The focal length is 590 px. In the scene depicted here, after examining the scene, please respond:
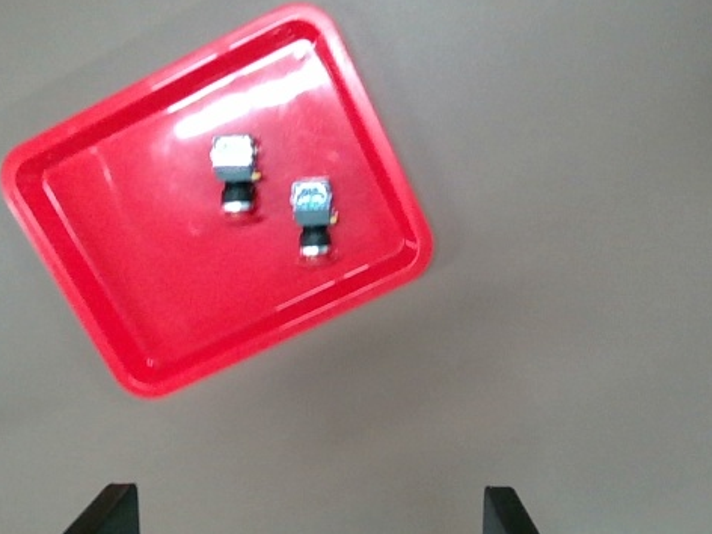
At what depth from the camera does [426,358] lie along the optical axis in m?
0.588

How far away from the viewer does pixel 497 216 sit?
561 mm

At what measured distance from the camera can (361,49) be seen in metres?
0.530

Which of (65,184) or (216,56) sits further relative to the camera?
(65,184)

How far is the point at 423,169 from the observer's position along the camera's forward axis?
552mm

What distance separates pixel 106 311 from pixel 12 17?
0.910 ft

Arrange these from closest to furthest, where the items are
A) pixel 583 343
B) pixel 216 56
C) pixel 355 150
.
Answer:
pixel 216 56, pixel 355 150, pixel 583 343

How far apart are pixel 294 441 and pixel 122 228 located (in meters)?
0.274

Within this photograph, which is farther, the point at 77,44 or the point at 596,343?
the point at 596,343

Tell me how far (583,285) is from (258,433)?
36.0 cm

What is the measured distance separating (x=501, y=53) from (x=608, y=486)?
18.05 inches

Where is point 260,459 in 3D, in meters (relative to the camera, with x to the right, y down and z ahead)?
(-0.100, 0.202, 0.607)

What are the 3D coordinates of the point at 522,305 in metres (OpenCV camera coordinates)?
(0.165, 0.038, 0.579)

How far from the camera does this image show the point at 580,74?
21.15 inches

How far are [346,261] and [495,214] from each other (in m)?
0.150

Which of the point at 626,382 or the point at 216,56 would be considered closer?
the point at 216,56

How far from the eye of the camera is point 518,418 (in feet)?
1.978

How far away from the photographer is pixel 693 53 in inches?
21.07

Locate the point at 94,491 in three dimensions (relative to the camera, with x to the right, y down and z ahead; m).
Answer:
(-0.279, 0.239, 0.612)

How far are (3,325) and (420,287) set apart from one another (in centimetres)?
41.6

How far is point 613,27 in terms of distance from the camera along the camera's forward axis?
1.739 feet

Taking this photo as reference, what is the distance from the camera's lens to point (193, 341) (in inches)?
22.79

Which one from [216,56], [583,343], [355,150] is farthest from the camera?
[583,343]
